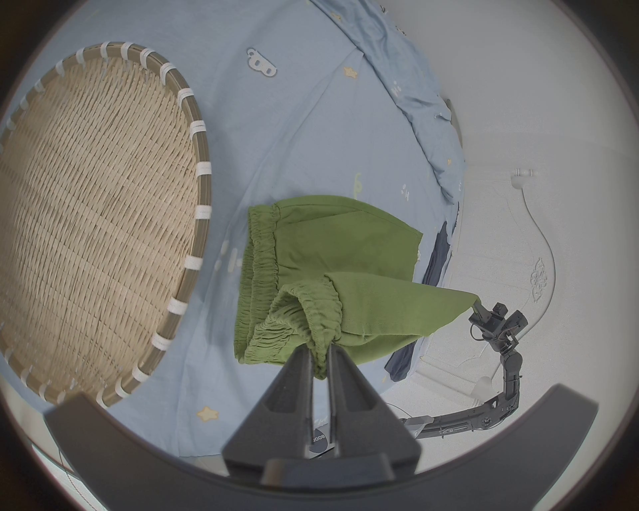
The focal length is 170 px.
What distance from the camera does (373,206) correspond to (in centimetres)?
32.1

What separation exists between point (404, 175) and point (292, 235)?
367 millimetres

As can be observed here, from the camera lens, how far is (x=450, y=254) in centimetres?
84.6

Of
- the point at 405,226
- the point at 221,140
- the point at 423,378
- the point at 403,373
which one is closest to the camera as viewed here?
the point at 221,140

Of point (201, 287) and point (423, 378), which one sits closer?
point (201, 287)

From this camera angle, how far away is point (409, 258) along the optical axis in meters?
0.443

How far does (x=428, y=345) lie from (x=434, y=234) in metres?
0.651

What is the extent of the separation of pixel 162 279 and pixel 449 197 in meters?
0.952

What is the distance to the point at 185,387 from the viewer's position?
146 mm

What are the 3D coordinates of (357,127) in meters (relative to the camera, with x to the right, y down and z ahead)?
(0.070, -0.234, 0.266)

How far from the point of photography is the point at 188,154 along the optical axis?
0.104 metres

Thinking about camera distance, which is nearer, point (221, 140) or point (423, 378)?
point (221, 140)

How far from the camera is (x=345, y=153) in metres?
0.256

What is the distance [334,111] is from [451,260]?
41.36 inches

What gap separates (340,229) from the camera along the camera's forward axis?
257 millimetres

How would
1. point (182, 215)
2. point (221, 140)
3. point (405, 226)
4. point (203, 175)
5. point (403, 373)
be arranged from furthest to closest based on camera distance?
point (403, 373), point (405, 226), point (221, 140), point (182, 215), point (203, 175)

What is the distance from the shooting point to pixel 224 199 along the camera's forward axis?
15.8cm

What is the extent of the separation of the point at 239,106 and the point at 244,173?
0.081 m

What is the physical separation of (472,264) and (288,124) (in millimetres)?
1121

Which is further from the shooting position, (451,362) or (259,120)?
(451,362)

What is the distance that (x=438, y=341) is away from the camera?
2.596ft

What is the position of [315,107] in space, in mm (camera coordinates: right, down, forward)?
(-5, -218, 205)

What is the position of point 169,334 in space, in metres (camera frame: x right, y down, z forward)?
(-0.091, 0.047, 0.078)
